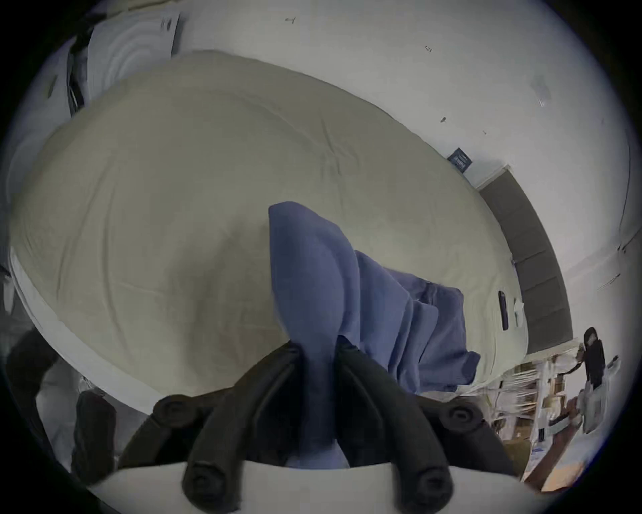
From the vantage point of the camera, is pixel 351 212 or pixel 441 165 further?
pixel 441 165

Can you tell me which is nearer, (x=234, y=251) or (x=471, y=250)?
(x=234, y=251)

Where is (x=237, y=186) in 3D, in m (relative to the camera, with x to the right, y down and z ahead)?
(-0.115, -0.099, 0.234)

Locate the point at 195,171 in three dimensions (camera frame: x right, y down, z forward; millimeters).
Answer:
(-179, -123, 214)

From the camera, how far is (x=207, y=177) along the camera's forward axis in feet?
0.718

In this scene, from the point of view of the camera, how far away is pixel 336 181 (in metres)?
0.316

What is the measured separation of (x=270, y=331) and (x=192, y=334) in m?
0.081

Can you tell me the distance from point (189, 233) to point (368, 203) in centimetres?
28.8

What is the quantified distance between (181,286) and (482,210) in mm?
1228

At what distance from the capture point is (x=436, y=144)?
2.965 ft

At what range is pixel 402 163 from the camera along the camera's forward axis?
1.634 ft

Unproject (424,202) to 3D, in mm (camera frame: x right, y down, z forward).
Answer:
(272, -145, 442)

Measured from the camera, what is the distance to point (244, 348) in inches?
6.59

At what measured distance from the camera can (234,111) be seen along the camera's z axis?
29.1cm

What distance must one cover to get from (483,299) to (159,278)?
0.706 m

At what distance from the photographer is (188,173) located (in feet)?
0.682

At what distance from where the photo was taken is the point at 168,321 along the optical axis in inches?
5.63

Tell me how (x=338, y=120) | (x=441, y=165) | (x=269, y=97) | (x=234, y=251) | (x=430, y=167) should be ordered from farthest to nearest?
(x=441, y=165)
(x=430, y=167)
(x=338, y=120)
(x=269, y=97)
(x=234, y=251)

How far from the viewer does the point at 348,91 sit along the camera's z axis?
2.414 ft

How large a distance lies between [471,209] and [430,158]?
0.303 m

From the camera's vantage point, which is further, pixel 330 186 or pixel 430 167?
pixel 430 167

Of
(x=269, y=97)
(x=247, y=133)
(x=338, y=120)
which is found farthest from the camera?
(x=338, y=120)

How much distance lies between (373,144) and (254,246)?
1.515ft
